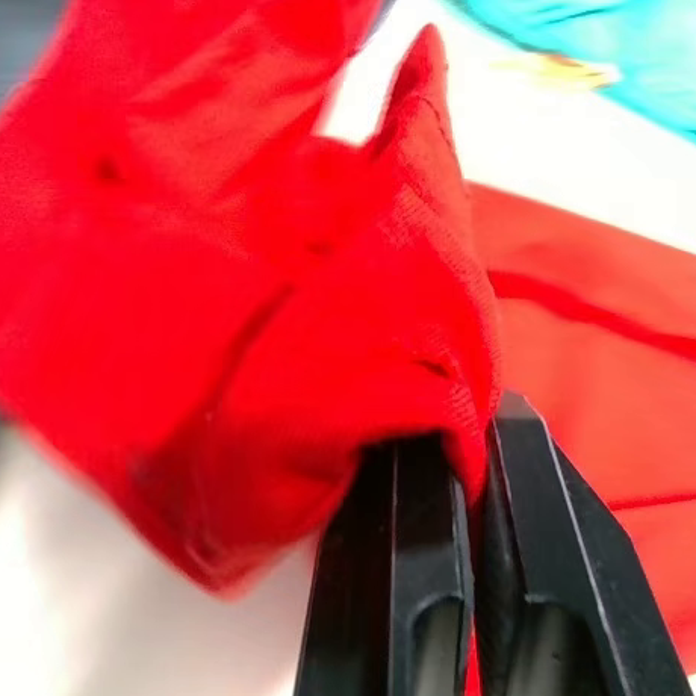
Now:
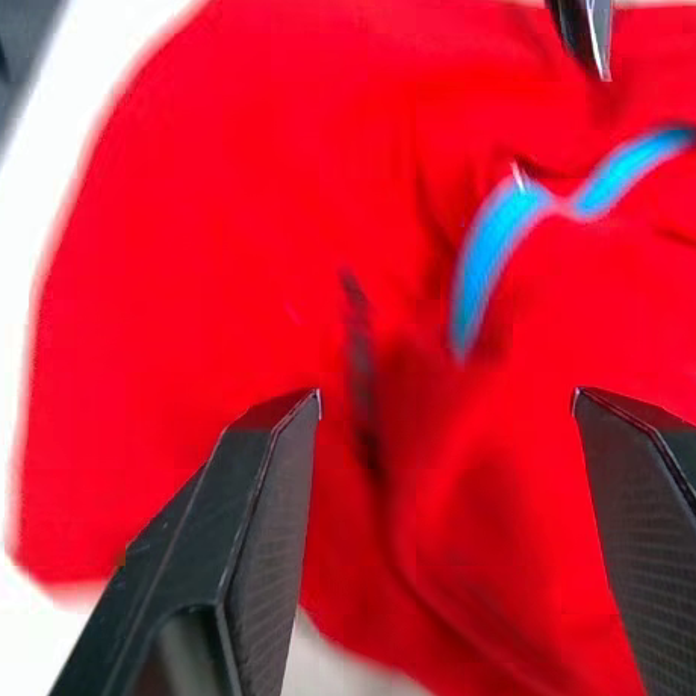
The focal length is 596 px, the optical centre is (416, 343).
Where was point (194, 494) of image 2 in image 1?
on the gripper
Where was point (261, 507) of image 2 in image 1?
on the gripper
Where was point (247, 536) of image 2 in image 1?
on the gripper
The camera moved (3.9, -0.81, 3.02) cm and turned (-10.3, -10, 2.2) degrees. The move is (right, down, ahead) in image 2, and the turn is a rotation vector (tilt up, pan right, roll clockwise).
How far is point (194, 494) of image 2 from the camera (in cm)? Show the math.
Same point in image 1: it moves with the camera, so can't triangulate
Depth by eye: about 6.7 cm
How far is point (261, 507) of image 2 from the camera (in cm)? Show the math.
Same point in image 1: it moves with the camera, so can't triangulate
Depth by eye: about 6.7 cm
